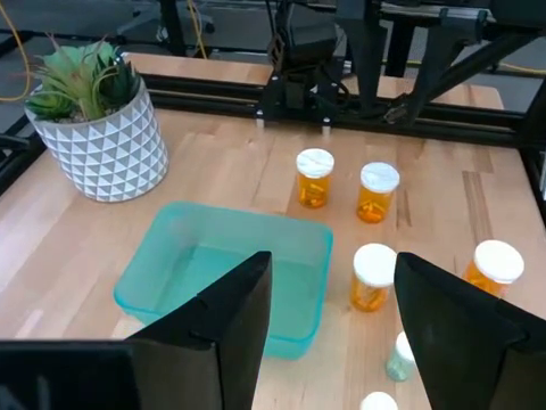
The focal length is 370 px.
Question for the scene: gripper goes 4 inches ahead in its facing direction — is the white cap near 497,257 still beyond it? Write 1 for yes and 0 for no.
1
How far in front of the tool tip does the small bottle near 379,174 sit along the tool axis, ignoring sideways offset? In inches, please. Roughly is fine. Don't use digits.
thirteen inches
Relative to my fingertips, how far to the side is the small bottle near 379,174? In inches, please. Roughly is fine. Don't use digits.
three inches to the right
So is the white cap near 497,257 left of the fingers, or right of them?
right
